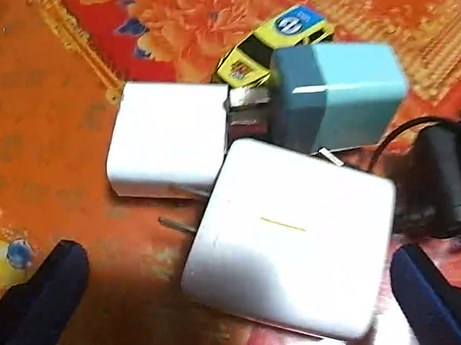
To pan the camera from the smaller white charger seen at (166, 140) toward the large white charger block seen at (290, 236), which way should it turn, right or left?
A. left B. right
B

Trimming a strip off just one side edge, which side, left or right, would you crop to cut out the smaller white charger seen at (166, 140) but keep the light blue charger seen at (340, 94)?
A. left B. right
A

